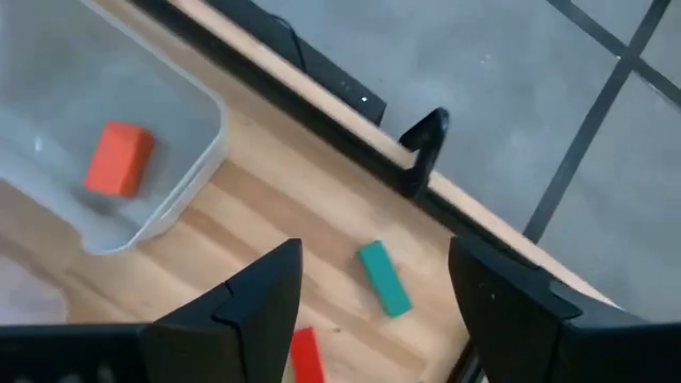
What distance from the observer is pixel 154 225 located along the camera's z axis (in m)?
0.271

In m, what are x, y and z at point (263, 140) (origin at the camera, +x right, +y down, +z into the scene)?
(-0.082, -0.051, 0.338)

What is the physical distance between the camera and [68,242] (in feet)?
0.982

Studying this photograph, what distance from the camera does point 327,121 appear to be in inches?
13.29

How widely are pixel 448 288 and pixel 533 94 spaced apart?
1333mm

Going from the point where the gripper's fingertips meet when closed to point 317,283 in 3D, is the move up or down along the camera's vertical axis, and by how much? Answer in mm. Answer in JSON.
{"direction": "down", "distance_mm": 69}

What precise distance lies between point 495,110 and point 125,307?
138.3cm

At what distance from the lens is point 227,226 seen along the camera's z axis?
1.062 feet

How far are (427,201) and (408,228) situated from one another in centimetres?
3.5

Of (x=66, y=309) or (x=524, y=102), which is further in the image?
(x=524, y=102)

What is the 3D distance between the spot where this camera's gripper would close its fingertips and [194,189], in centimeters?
23.8

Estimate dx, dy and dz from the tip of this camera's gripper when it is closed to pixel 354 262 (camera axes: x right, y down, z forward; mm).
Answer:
(-3, 50, 231)

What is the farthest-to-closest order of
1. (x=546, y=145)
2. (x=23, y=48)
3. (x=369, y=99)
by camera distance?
(x=546, y=145), (x=369, y=99), (x=23, y=48)

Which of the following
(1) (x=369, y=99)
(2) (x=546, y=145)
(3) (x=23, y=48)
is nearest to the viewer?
(3) (x=23, y=48)

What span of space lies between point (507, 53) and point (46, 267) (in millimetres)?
1567

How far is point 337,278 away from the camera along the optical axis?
33.5 cm

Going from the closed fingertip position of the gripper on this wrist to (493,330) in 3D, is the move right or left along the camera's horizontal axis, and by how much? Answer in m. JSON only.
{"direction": "right", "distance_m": 0.024}

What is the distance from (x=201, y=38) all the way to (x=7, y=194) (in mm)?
217

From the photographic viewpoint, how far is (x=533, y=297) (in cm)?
6.6

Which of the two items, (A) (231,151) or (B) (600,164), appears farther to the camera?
(B) (600,164)

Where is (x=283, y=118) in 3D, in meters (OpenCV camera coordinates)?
(-0.063, -0.074, 0.343)

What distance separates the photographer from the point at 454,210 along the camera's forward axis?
34.4cm

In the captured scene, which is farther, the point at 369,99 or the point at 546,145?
the point at 546,145

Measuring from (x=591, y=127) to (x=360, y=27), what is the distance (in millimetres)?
1041

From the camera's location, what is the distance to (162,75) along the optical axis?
0.294 metres

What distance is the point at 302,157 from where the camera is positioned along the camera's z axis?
13.50 inches

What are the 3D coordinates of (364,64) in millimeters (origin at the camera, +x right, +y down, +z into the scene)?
(66, -481, 1291)
